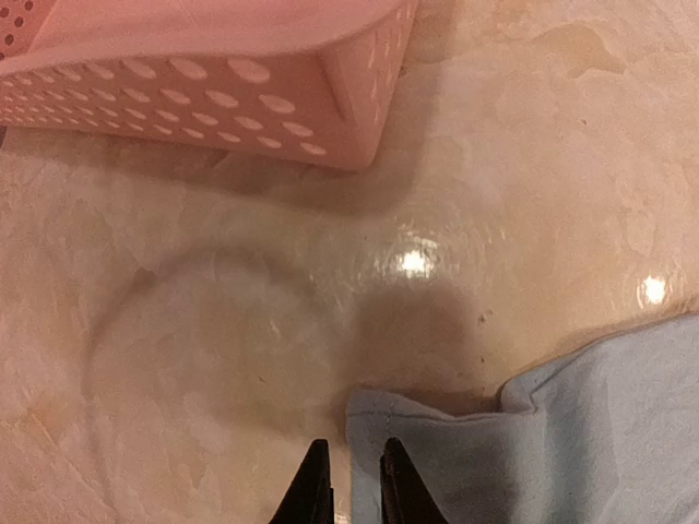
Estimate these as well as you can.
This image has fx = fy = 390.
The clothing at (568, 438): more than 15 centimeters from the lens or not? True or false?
False.

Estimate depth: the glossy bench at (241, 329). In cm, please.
13.3 centimeters.

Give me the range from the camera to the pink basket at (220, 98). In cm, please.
8.4 centimeters.

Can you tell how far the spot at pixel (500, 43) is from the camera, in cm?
13.0 centimeters.

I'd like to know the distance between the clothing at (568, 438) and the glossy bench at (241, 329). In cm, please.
12.2 centimeters.

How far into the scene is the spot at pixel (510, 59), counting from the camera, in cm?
12.8 centimeters.

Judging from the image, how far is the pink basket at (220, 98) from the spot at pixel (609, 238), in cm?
13.1 centimeters.

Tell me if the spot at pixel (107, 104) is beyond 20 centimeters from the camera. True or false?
False.

